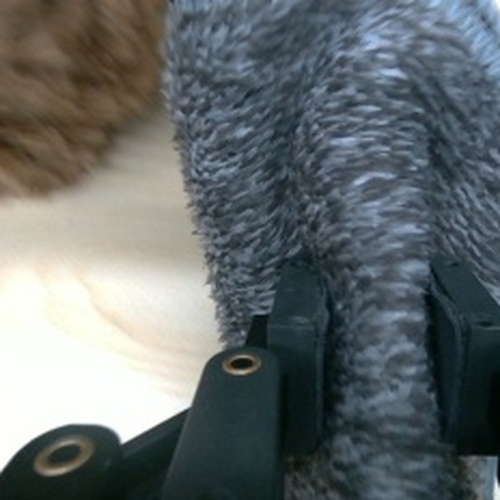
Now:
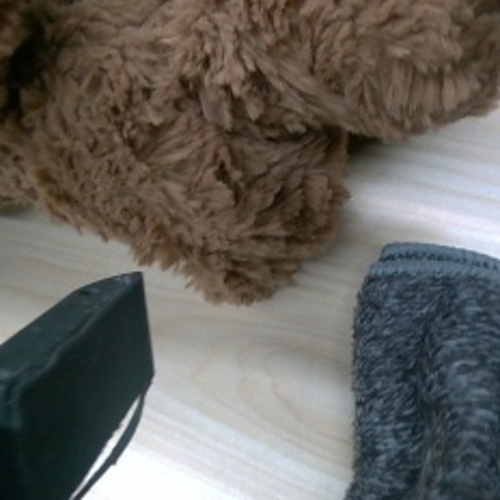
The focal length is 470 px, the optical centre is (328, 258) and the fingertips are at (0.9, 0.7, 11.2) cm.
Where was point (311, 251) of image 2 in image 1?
[119, 105]
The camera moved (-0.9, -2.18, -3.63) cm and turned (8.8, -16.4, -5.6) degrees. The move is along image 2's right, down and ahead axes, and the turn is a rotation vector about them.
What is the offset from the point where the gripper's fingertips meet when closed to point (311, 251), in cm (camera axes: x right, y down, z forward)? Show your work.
Match in image 1: (119, 105)
Lens distortion: small
With the camera's turn undone = (119, 105) rotated by (-8.8, 16.4, 5.6) degrees = (281, 179)
Disparity in y = 179 - 251 = -72 px
Pixels from centre = 179 - 258 = -79 px
Depth = (focal length * move down - pixels from centre * move ahead) / disparity = (470 * (-2.18) - (-79) * (-3.63)) / (-72) = (-1024.6 - 286.77) / (-72) = -1311.37 / (-72) = 18.2 cm
Right of the camera = (x - centre x) * depth / focal length = (311 - 328) * 18.2 / 470 = -0.7 cm
Down from the camera = (y - centre y) * depth / focal length = (251 - 258) * 18.2 / 470 = -0.3 cm
Offset = (right, down, depth) - fingertips = (-0.7, -0.3, 18.2) - (0.9, 0.7, 11.2) = (-1.6, -1.0, 7.0) cm
Is that point where the fingertips would close? no
